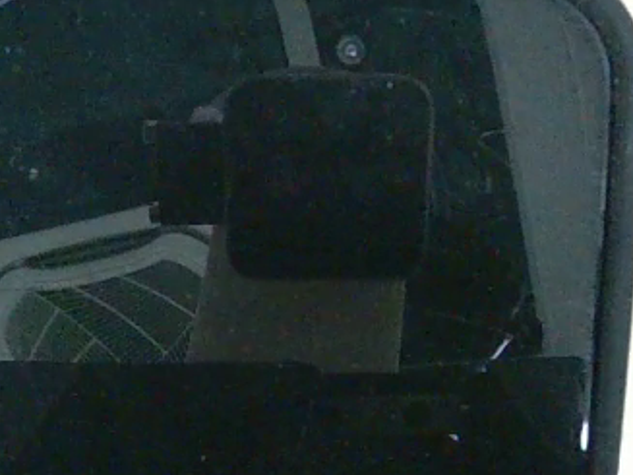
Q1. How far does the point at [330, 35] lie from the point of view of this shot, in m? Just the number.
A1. 0.083

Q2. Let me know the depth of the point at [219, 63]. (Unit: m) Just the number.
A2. 0.083

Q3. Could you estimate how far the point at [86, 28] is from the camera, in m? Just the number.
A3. 0.081

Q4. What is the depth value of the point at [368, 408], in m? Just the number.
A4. 0.086

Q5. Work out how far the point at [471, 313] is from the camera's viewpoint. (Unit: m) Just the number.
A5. 0.086

